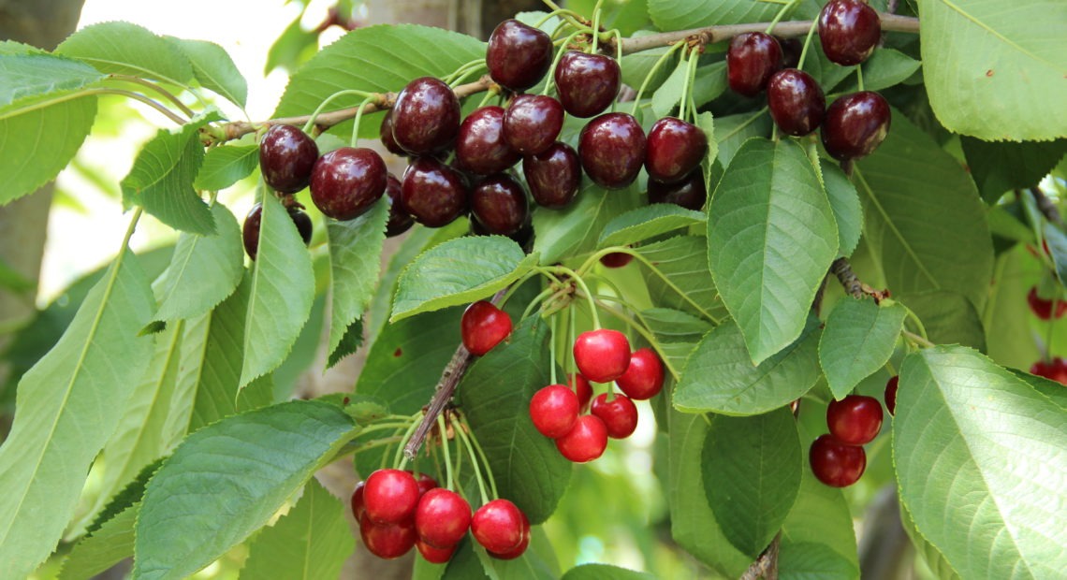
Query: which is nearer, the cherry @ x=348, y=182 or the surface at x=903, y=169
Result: The cherry @ x=348, y=182
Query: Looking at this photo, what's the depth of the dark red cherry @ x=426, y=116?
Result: ~0.449 m
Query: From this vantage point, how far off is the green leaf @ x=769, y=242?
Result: ~0.411 m
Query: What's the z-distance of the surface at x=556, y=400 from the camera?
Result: ~0.433 m
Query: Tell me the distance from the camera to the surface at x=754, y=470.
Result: ~0.450 m
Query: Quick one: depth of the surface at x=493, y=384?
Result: ~0.461 m
